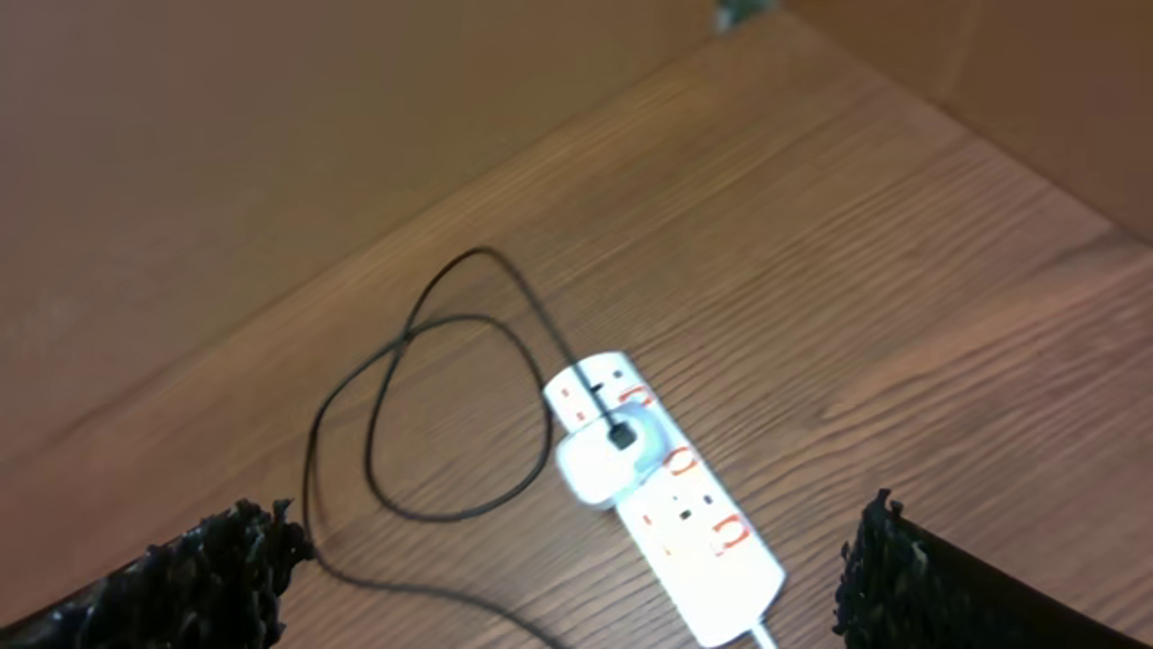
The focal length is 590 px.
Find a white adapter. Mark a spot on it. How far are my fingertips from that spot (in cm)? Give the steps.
Where the fingertips would meet: pixel (570, 536), depth ≈ 9.5 cm
White adapter: pixel (645, 476), depth ≈ 38.9 cm
Forward = object depth - fingertip depth = 38.9 - 9.5 = 29.4 cm
Right of the fingertips ≈ 5.0 cm
Down from the fingertips ≈ 6.8 cm
Total distance = √(forward² + right² + down²) = √(29.4² + 5.0² + 6.8²) = 30.6 cm
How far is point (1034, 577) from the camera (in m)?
0.33
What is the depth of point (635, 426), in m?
0.37
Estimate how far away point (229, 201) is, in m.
0.49
